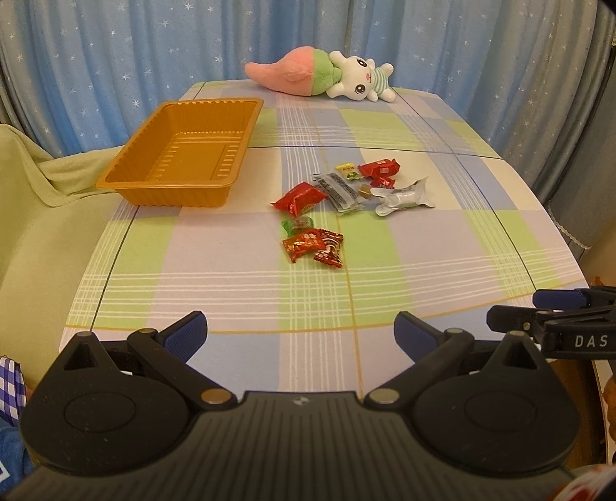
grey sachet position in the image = <339, 190>
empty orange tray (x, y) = <169, 195>
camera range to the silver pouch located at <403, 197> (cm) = 39.7
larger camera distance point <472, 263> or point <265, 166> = point <265, 166>
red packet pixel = <299, 197>
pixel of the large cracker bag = Large cracker bag not found.
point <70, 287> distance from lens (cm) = 64.2
